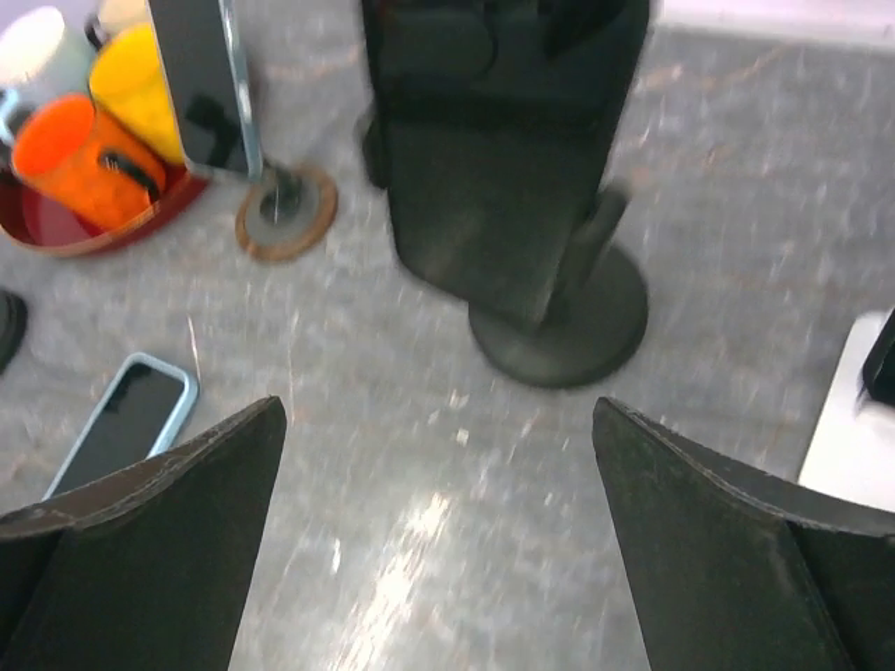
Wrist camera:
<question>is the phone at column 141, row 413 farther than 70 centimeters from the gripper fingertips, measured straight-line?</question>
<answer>No</answer>
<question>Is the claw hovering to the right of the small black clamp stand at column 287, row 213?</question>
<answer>Yes</answer>
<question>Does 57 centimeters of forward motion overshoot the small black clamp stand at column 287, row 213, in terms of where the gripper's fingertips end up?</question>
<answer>Yes</answer>
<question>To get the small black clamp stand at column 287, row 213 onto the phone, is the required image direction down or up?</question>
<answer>Down</answer>
